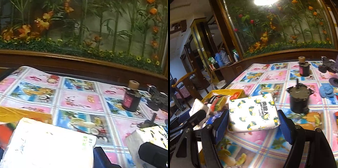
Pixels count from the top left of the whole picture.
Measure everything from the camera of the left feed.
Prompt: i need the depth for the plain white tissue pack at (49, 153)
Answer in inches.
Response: roughly 4.0 inches

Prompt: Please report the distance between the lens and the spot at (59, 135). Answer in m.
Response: roughly 0.113 metres

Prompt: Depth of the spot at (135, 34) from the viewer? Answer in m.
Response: roughly 1.464 metres

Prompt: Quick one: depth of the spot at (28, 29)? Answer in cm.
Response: roughly 131.3 centimetres

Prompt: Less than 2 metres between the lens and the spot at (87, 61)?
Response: yes

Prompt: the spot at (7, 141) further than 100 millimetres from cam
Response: yes

